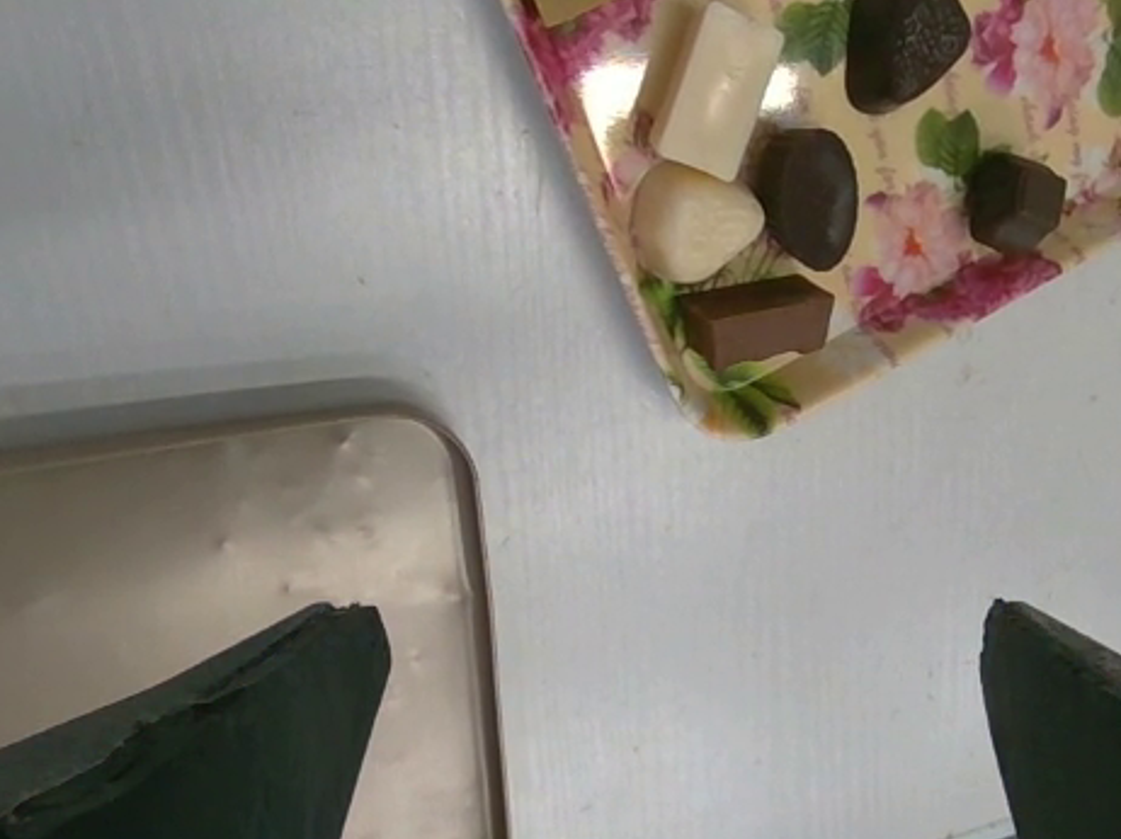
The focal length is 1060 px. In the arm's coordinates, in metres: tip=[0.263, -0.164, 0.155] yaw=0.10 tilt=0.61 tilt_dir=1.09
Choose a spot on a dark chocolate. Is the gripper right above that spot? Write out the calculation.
Dark chocolate: pixel (908, 23)
Spot straight below the gripper: (488, 371)
Error right in the image ≈ 0.106 m
Error up in the image ≈ 0.083 m
Image right, in the arm's axes = (cos(yaw), sin(yaw)) = (cos(0.10), sin(0.10)) = (0.995, 0.100)
Image up, in the arm's axes = (-sin(yaw), cos(yaw)) = (-0.100, 0.995)
Move = error right × image right + error up × image up = 0.106 × (0.995, 0.100) + 0.083 × (-0.100, 0.995) = (0.097, 0.093) m
Target = tip + move = (0.263, -0.164) + (0.097, 0.093) = (0.360, -0.071) m
Length of the move = √(0.097² + 0.093²) = 0.134 m
Lined up (within 0.02 m)? 0.134 ≥ 0.02, so no
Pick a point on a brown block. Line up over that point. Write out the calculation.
Brown block: pixel (750, 321)
Spot straight below the gripper: (488, 371)
Error right in the image ≈ 0.064 m
Error up in the image ≈ 0.013 m
Image right, in the arm's axes = (cos(yaw), sin(yaw)) = (cos(0.10), sin(0.10)) = (0.995, 0.100)
Image up, in the arm's axes = (-sin(yaw), cos(yaw)) = (-0.100, 0.995)
Move = error right × image right + error up × image up = 0.064 × (0.995, 0.100) + 0.013 × (-0.100, 0.995) = (0.062, 0.019) m
Target = tip + move = (0.263, -0.164) + (0.062, 0.019) = (0.325, -0.145) m
Length of the move = √(0.062² + 0.019²) = 0.065 m
Lined up before moving (within 0.02 m)? 0.065 ≥ 0.02, so no
